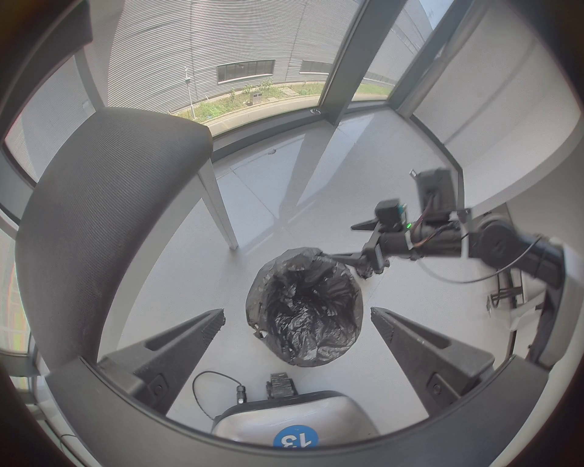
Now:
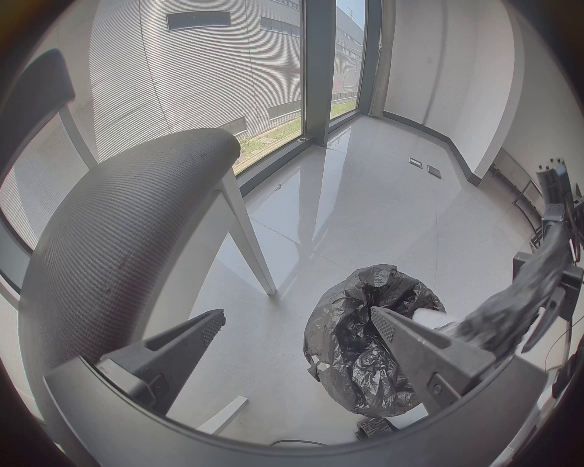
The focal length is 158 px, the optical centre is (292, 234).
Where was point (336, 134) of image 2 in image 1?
[353, 117]
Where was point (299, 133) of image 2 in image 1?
[316, 103]
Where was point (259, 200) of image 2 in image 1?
[251, 159]
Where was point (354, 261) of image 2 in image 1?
[313, 244]
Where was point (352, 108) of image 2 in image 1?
[384, 96]
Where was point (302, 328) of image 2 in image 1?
[249, 285]
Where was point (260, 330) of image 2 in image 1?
[216, 276]
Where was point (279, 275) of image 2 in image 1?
[244, 235]
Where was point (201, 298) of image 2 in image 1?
[173, 237]
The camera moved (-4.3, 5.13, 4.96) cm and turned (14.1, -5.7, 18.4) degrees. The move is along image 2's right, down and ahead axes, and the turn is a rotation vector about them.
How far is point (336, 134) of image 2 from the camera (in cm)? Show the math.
In image 1: (353, 117)
Lens distortion: too large to triangulate
Estimated depth ~ 120.0 cm
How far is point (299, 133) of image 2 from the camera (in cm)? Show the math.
In image 1: (316, 103)
Lens distortion: too large to triangulate
Estimated depth ~ 101.1 cm
